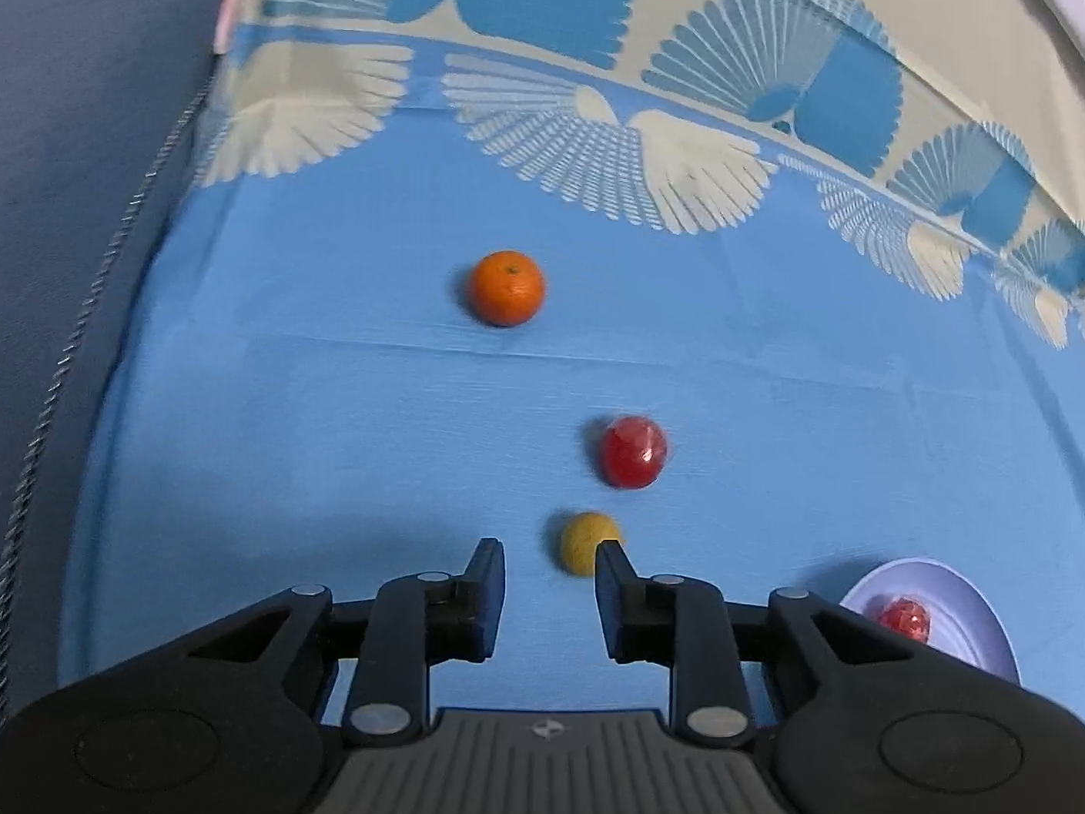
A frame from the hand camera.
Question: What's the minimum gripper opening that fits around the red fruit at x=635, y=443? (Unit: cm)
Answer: About 3.1 cm.

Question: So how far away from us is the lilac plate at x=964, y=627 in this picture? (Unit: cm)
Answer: About 26.6 cm.

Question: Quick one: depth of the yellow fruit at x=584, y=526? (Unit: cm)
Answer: About 23.1 cm.

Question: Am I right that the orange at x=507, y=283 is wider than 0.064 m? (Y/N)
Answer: N.

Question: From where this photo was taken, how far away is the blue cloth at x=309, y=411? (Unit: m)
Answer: About 0.237 m.

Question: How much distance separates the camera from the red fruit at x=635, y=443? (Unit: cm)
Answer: About 25.5 cm.

